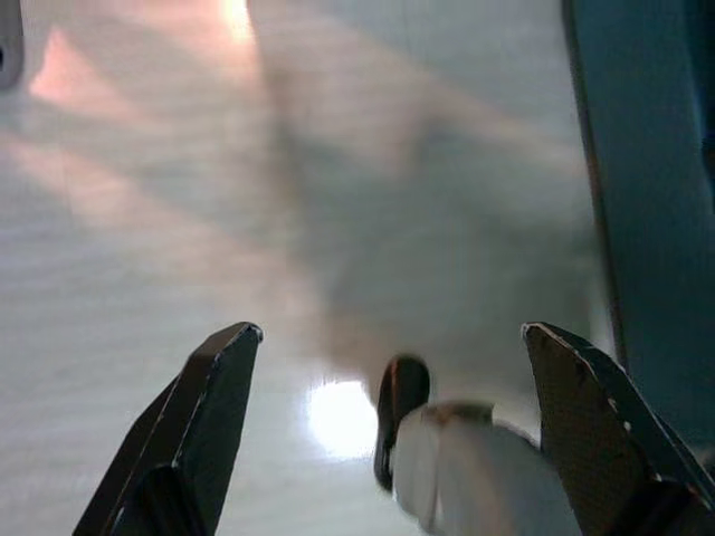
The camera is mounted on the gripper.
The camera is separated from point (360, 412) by 627 mm.
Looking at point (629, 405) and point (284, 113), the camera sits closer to point (629, 405).
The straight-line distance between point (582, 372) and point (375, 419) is 578 mm.
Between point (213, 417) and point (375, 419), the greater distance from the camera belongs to point (375, 419).
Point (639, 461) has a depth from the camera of 67 mm.
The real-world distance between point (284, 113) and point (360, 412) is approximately 447 mm.
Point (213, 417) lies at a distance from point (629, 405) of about 71 mm.
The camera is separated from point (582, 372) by 85 mm.
